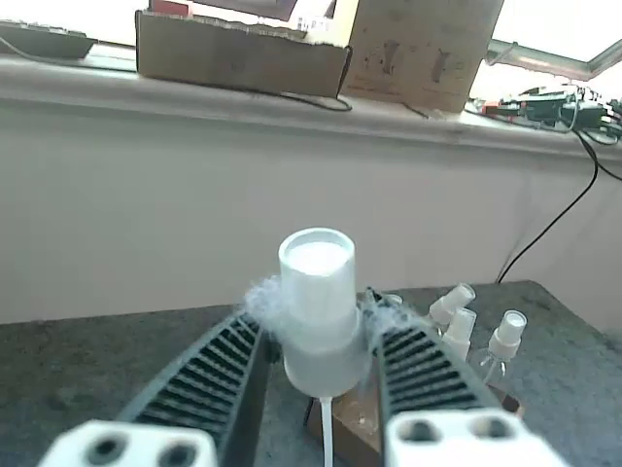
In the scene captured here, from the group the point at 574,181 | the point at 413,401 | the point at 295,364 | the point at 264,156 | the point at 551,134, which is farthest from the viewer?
the point at 574,181

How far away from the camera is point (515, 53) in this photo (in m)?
1.154

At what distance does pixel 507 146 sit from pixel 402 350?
1.853 feet

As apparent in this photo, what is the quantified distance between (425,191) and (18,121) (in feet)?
1.481

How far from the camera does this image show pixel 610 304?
2.986 ft

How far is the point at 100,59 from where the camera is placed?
1.351 ft

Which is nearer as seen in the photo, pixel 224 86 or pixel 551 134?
pixel 224 86

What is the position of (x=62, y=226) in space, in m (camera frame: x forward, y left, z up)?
(0.426, 0.239, 0.007)

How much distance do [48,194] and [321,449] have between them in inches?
13.50

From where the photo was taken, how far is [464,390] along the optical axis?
0.288ft

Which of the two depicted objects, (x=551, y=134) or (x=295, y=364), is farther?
(x=551, y=134)

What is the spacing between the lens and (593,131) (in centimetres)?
69.3

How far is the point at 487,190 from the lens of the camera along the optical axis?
0.623m

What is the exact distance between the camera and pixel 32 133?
1.245 feet

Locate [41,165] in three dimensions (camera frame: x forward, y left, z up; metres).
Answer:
(0.394, 0.241, 0.060)

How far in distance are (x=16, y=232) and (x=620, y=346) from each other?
31.08 inches

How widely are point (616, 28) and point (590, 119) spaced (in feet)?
2.491

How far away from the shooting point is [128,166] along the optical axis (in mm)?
424

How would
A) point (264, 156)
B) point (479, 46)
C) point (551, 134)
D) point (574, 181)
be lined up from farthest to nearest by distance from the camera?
point (574, 181)
point (551, 134)
point (479, 46)
point (264, 156)

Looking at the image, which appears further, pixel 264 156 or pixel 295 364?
pixel 264 156

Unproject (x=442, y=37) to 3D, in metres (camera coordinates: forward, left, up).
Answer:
(0.526, -0.157, 0.233)

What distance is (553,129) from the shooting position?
643mm

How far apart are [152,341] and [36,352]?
0.361ft
